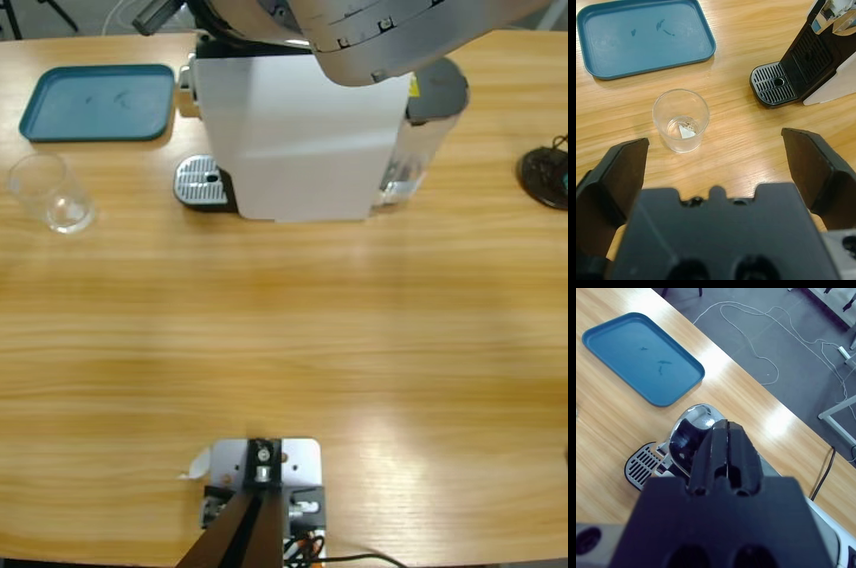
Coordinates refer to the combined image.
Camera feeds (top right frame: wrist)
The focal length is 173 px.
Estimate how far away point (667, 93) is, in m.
0.226
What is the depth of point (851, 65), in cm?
23.1
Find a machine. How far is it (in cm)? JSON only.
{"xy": [837, 52], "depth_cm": 22.8}
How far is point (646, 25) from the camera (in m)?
0.340
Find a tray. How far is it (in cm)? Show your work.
Location: (645, 35)
Opposite edges: (580, 46), (707, 21)
Apparent size = sqrt((707 - 580)**2 + (46 - 21)**2) = 129 px
Actual size ~ 24.3 cm
Depth = focal length * actual size / apparent size = 173 * 24.3 / 129 = 32.6 cm
